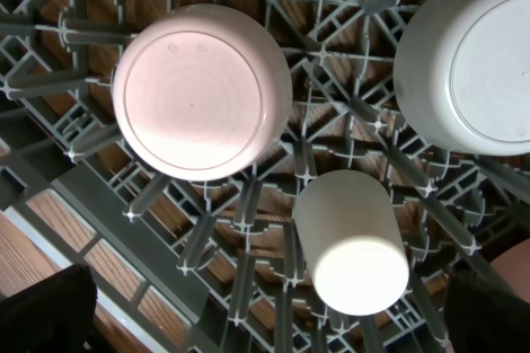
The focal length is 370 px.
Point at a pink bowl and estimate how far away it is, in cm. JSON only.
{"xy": [201, 86], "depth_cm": 20.6}
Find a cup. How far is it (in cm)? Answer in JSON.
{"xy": [353, 256], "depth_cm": 21.1}
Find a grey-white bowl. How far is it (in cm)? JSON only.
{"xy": [506, 59], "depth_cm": 19.9}
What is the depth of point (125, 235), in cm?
29.2
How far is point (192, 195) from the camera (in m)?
0.316
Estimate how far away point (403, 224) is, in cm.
32.2
